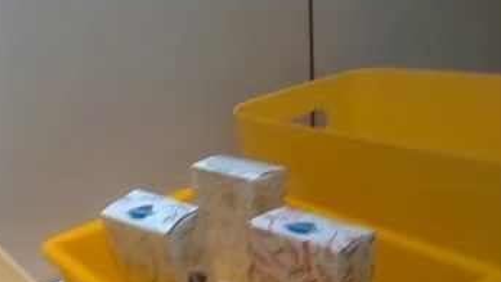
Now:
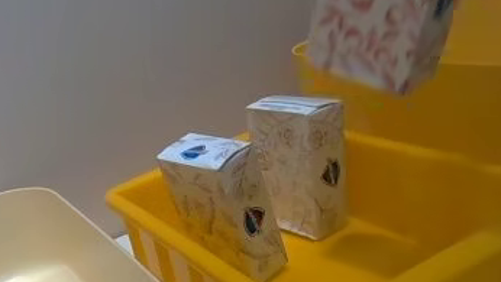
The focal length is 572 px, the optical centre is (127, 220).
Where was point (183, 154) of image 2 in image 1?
[129, 212]
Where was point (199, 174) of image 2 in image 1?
[145, 235]
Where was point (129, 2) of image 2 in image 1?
[80, 49]
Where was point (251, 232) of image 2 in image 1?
out of view
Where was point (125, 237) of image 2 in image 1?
out of view
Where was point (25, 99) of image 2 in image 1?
out of view
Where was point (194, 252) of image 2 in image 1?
out of view
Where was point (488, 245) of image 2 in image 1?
out of view
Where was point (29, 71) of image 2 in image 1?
out of view
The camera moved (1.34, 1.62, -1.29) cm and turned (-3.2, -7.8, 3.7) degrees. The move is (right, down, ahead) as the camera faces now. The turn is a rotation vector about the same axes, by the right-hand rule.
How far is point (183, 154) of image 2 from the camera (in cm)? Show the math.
Match in image 1: (129, 212)
Lens distortion: small
Without the rotation = (129, 212) rotated by (3.2, 7.8, -3.7) degrees = (206, 177)
Parallax in x = 206 - 183 = 23 px
Pixels from centre = 206 - 127 = 79 px
Depth = (focal length × move right - pixels from centre × move ahead) / parallax = (572 × 1.34 - 79 × (-1.29)) / 23 = (766.48 - (-101.91)) / 23 = 868.39 / 23 = 37.8 cm
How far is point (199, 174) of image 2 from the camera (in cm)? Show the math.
Match in image 1: (145, 235)
Lens distortion: small
Without the rotation = (145, 235) rotated by (3.2, 7.8, -3.7) degrees = (224, 199)
Parallax in x = 224 - 199 = 25 px
Pixels from centre = 224 - 127 = 97 px
Depth = (focal length × move right - pixels from centre × move ahead) / parallax = (572 × 1.34 - 97 × (-1.29)) / 25 = (766.48 - (-125.13)) / 25 = 891.61 / 25 = 35.7 cm
